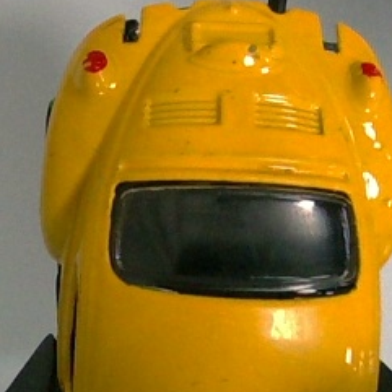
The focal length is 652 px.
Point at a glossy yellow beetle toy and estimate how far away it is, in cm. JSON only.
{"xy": [220, 341], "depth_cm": 6.8}
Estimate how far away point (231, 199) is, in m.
0.070
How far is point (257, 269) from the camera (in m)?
0.069
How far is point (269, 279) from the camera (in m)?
0.069
